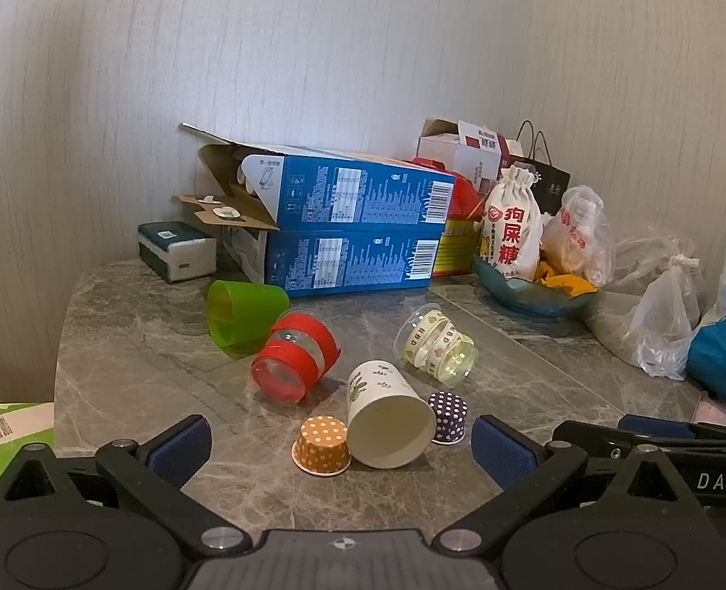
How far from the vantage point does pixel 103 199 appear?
581 millimetres

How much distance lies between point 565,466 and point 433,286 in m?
0.654

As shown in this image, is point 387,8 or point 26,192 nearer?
point 26,192

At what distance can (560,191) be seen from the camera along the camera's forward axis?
998 millimetres

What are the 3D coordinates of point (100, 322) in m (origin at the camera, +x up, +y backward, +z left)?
(-0.030, -0.433, 0.331)

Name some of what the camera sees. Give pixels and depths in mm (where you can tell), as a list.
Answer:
- orange dotted cupcake liner (322, 446): 284 mm
- purple dotted liner (447, 417): 340 mm
- white paper cup (387, 413): 291 mm
- red-banded clear cup (295, 356)

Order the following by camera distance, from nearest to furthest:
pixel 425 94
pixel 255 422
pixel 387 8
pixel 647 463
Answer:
1. pixel 647 463
2. pixel 255 422
3. pixel 387 8
4. pixel 425 94

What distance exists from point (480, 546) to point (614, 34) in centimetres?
124.1

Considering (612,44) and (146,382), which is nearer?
(146,382)

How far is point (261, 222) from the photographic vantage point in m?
0.537

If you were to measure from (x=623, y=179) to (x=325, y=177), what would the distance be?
32.03 inches

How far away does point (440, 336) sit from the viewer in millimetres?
419

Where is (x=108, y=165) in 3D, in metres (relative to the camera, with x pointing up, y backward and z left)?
(0.230, -0.564, 0.427)

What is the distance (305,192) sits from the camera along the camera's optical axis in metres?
0.515

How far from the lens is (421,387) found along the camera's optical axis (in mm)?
426

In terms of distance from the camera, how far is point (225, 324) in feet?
1.408

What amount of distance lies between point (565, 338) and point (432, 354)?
0.327 meters

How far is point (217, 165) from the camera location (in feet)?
2.189
